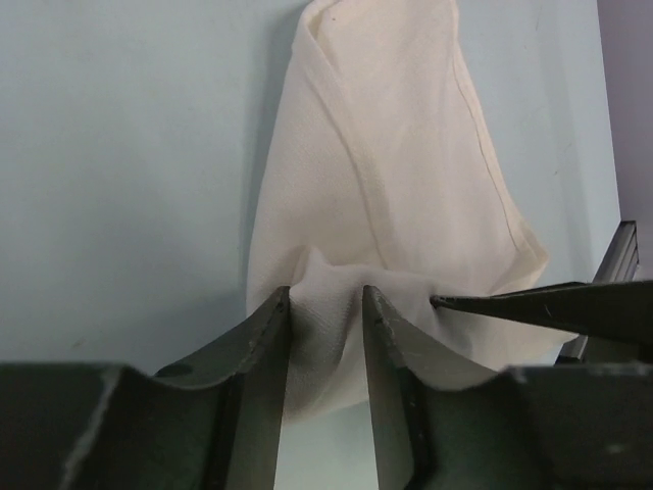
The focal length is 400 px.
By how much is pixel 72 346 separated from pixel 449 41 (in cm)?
24.9

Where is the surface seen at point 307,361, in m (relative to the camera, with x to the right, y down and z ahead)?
(-0.008, 0.042, 0.147)

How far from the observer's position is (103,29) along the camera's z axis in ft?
0.366

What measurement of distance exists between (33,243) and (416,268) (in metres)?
0.162

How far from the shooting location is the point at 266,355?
0.275ft

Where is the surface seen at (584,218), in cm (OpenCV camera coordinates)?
(29.6, -3.4, 46.0)

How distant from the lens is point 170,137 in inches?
4.93

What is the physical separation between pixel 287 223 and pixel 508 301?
106 millimetres

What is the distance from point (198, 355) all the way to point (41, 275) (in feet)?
0.171

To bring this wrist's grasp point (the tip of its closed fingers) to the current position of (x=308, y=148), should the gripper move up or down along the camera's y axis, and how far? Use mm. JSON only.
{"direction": "up", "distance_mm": 58}

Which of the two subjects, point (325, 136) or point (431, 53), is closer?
point (325, 136)

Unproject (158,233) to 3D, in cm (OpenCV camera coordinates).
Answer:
(-5.3, -0.5, 12.3)

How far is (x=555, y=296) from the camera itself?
0.166 metres

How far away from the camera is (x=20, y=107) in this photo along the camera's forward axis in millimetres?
99

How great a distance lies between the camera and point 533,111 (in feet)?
1.147

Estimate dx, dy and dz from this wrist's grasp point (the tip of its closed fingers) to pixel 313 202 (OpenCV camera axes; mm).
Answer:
(-5, -36, 12)

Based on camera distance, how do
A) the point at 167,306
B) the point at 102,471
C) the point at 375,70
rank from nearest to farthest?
the point at 102,471
the point at 167,306
the point at 375,70

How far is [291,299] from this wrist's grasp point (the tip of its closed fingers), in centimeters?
1.6

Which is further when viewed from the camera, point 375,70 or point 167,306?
point 375,70

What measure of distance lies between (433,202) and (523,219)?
12.4cm

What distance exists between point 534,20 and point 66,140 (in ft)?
1.294

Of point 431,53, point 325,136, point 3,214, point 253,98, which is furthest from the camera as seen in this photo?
point 431,53

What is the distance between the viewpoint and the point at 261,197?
0.147 m

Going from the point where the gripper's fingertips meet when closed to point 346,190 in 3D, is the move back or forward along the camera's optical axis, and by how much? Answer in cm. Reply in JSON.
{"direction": "forward", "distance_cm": 2.6}

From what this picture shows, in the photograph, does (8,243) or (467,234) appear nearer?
(8,243)

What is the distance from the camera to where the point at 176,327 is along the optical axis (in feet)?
0.414

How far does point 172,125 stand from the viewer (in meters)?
0.126
